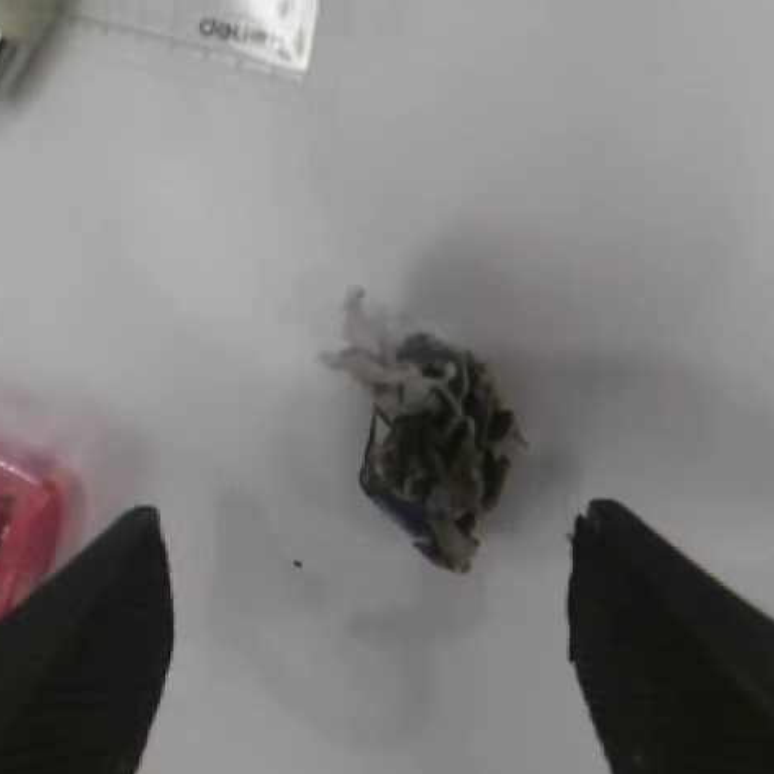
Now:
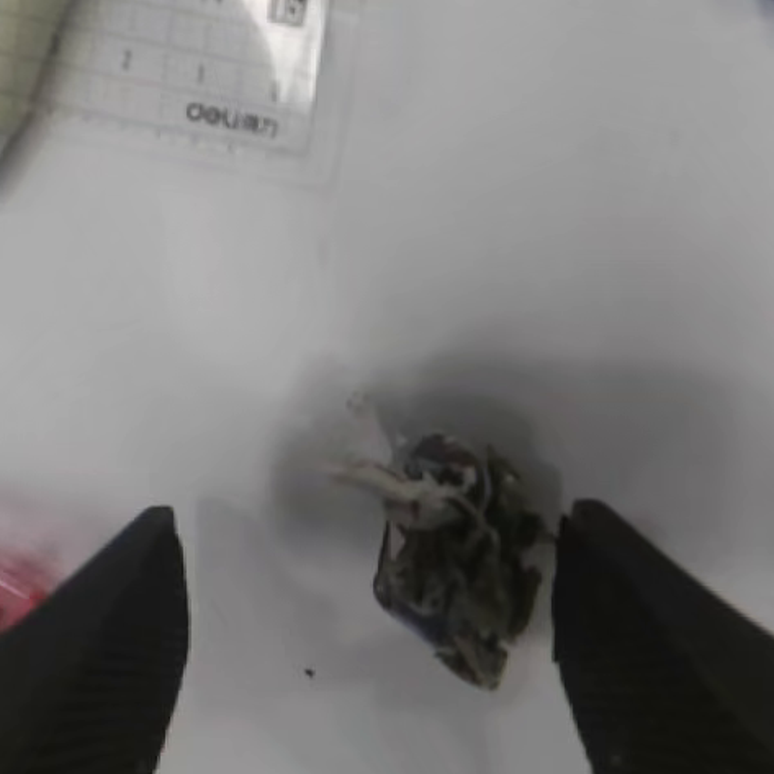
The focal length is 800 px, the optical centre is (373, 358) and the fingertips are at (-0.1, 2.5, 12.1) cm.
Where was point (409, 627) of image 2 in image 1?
[391, 516]
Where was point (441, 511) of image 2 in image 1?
[423, 396]
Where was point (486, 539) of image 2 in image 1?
[463, 425]
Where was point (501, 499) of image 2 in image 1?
[477, 394]
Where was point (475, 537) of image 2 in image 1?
[453, 424]
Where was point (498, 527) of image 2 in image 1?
[474, 417]
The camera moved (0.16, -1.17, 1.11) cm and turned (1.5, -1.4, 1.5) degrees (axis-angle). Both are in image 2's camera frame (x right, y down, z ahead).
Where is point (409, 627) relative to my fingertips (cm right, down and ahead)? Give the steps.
Same point in image 1: (391, 516)
Lens distortion: small
With the camera's turn undone = (391, 516) rotated by (-1.5, 1.4, -1.5) degrees = (415, 537)
Disparity in y = 537 - 627 = -90 px
Pixels from centre = 537 - 358 = 179 px
Depth = (focal length * move down - pixels from centre * move ahead) / disparity = (800 * (-1.17) - 179 * 1.11) / (-90) = (-936 - 198.69) / (-90) = -1134.69 / (-90) = 12.6 cm
Right of the camera = (x - centre x) * depth / focal length = (409 - 373) * 12.6 / 800 = 0.6 cm
Down from the camera = (y - centre y) * depth / focal length = (627 - 358) * 12.6 / 800 = 4.2 cm
From the fingertips = (right, down, depth) - fingertips = (0.6, 4.2, 12.6) - (-0.1, 2.5, 12.1) = (0.7, 1.7, 0.5) cm
Is that point where the fingertips would close? maybe
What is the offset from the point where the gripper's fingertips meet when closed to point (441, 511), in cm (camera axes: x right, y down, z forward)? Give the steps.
Same point in image 1: (423, 396)
Lens distortion: small
With the camera's turn undone = (423, 396) rotated by (-1.5, 1.4, -1.5) degrees = (444, 416)
Disparity in y = 416 - 511 = -95 px
Pixels from centre = 416 - 358 = 58 px
Depth = (focal length * move down - pixels from centre * move ahead) / disparity = (800 * (-1.17) - 58 * 1.11) / (-95) = (-936 - 64.38) / (-95) = -1000.38 / (-95) = 10.5 cm
Right of the camera = (x - centre x) * depth / focal length = (441 - 373) * 10.5 / 800 = 0.9 cm
Down from the camera = (y - centre y) * depth / focal length = (511 - 358) * 10.5 / 800 = 2.0 cm
From the fingertips = (right, down, depth) - fingertips = (0.9, 2.0, 10.5) - (-0.1, 2.5, 12.1) = (1.0, -0.5, -1.6) cm
Is that point where the fingertips would close? maybe
